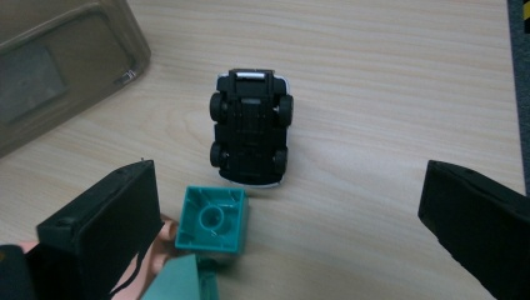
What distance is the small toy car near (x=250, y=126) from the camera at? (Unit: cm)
The camera is 14.6cm from the small toy car near (x=250, y=126).
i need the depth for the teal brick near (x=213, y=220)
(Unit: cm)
14.6cm or so.
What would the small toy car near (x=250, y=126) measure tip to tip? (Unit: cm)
Probably 6.4cm.
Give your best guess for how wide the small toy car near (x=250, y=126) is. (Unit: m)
I'd estimate 0.040m.
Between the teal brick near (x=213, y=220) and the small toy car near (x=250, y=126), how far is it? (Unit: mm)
Approximately 54mm.
